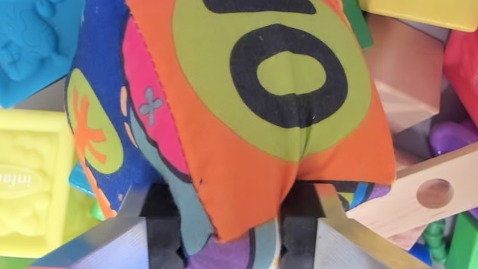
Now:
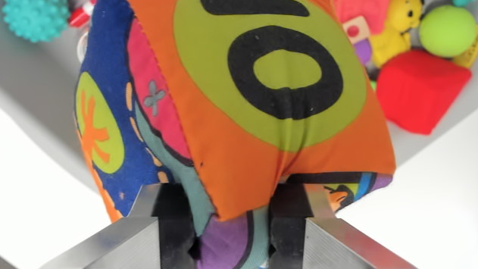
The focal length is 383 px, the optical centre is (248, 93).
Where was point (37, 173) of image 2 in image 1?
out of view
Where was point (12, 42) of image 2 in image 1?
out of view
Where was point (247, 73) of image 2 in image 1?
moved
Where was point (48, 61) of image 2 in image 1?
out of view
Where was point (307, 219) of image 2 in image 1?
on the gripper
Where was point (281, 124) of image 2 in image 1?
moved
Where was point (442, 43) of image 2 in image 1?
out of view
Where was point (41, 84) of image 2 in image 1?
out of view
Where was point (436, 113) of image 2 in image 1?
out of view
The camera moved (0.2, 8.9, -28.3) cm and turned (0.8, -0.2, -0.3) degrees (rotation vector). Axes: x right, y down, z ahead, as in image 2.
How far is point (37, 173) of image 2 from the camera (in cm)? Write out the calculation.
In image 1: out of view, so can't triangulate
Estimated depth ≈ 54.8 cm
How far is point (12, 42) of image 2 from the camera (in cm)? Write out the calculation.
In image 1: out of view, so can't triangulate
Estimated depth ≈ 44.4 cm
